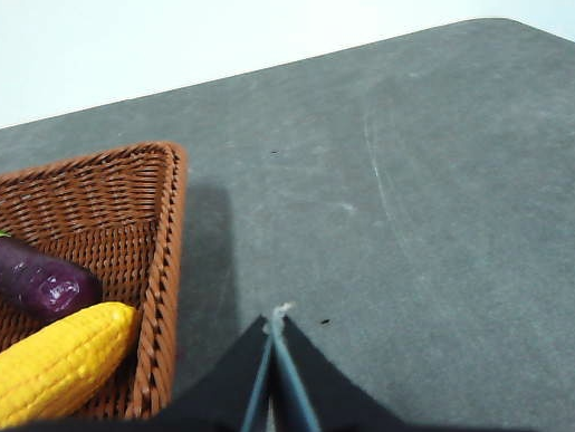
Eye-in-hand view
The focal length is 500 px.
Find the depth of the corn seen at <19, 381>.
approx. 0.214 m
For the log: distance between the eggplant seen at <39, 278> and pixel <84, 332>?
approx. 0.054 m
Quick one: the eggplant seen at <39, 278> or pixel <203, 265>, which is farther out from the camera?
pixel <203, 265>
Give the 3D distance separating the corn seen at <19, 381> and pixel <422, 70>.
approx. 0.539 m
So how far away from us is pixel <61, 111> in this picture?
approx. 0.714 m
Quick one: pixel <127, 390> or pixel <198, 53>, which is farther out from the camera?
pixel <198, 53>
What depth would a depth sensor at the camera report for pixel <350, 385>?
approx. 0.092 m
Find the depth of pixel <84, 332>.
approx. 0.246 m
